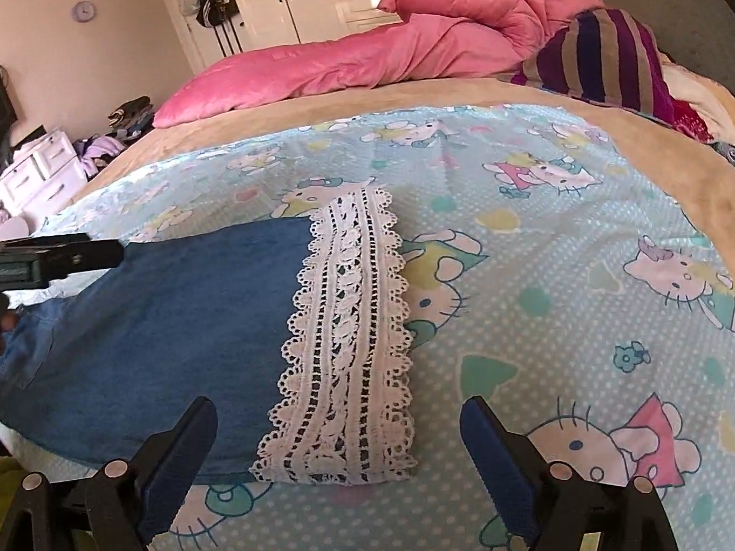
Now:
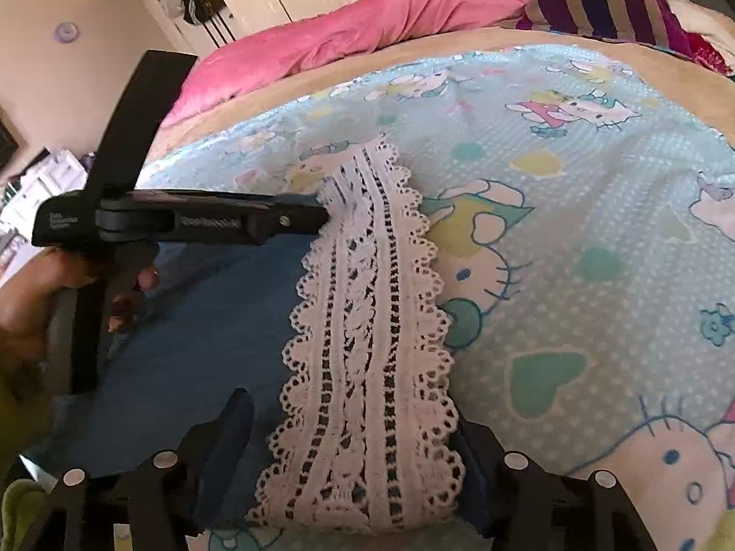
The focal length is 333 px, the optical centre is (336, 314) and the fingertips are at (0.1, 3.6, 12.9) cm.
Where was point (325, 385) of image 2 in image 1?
[315, 376]
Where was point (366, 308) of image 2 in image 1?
[351, 323]
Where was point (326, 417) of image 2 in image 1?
[316, 399]
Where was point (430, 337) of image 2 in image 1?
[397, 348]
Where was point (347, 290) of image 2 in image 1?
[335, 306]
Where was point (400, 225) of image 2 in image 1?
[381, 261]
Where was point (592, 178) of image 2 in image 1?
[541, 236]
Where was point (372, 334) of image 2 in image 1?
[356, 343]
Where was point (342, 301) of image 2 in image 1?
[331, 315]
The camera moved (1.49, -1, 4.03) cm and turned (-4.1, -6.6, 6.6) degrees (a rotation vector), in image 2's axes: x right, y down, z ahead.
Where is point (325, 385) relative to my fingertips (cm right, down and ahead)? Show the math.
Same point in image 1: (315, 376)
Lens distortion: small
With the camera's turn undone = (315, 376) rotated by (4.1, 6.6, -6.6) degrees = (359, 351)
Parallax in x = 359 − 325 = 34 px
Pixels from centre = 359 − 336 = 23 px
Depth = (focal length × move right − pixels from centre × move ahead) ÷ parallax = (333 × 1.49 − 23 × 4.03) ÷ 34 = (496.17 − 92.69) ÷ 34 = 403.48 ÷ 34 = 11.9 cm
Right of the camera = (x − centre x) × depth ÷ focal length = (325 − 336) × 11.9 ÷ 333 = -0.4 cm
Down from the camera = (y − centre y) × depth ÷ focal length = (385 − 314) × 11.9 ÷ 333 = 2.5 cm
Offset = (right, down, depth) − fingertips = (-0.4, 2.5, 11.9) − (0.1, 3.6, 12.9) = (-0.5, -1.1, -1.0) cm
Between the fingers? maybe
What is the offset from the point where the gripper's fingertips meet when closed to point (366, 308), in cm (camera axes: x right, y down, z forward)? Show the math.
Same point in image 1: (351, 323)
Lens distortion: small
With the camera's turn undone = (351, 323) rotated by (4.1, 6.6, -6.6) degrees = (389, 295)
Parallax in x = 389 − 366 = 23 px
Pixels from centre = 389 − 336 = 53 px
Depth = (focal length × move right − pixels from centre × move ahead) ÷ parallax = (333 × 1.49 − 53 × 4.03) ÷ 23 = (496.17 − 213.59) ÷ 23 = 282.58 ÷ 23 = 12.3 cm
Right of the camera = (x − centre x) × depth ÷ focal length = (366 − 336) × 12.3 ÷ 333 = 1.1 cm
Down from the camera = (y − centre y) × depth ÷ focal length = (308 − 314) × 12.3 ÷ 333 = -0.2 cm
Offset = (right, down, depth) − fingertips = (1.1, -0.2, 12.3) − (0.1, 3.6, 12.9) = (1.0, -3.8, -0.6) cm
Between the fingers? no
